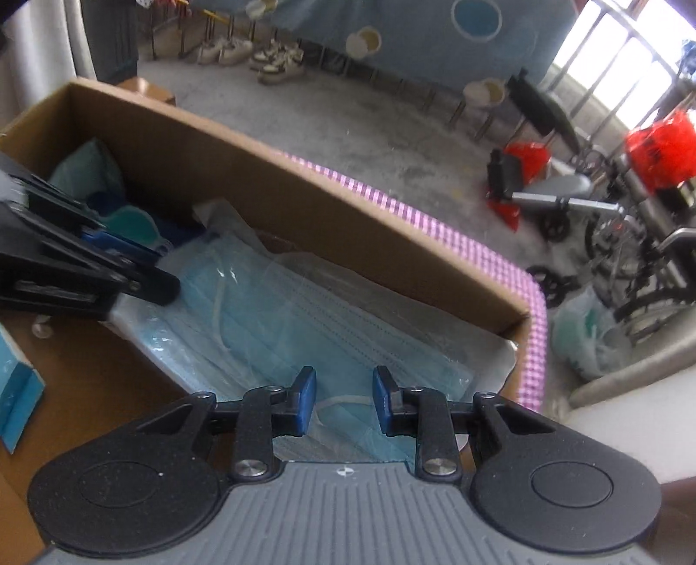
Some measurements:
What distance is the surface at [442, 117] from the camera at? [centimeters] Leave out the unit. 128.3
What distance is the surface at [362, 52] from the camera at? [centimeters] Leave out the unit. 110.6
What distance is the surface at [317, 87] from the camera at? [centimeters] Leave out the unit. 116.9
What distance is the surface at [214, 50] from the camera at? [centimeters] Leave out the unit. 108.4
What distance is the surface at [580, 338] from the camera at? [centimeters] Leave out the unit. 79.3
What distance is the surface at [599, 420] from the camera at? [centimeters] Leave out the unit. 65.1
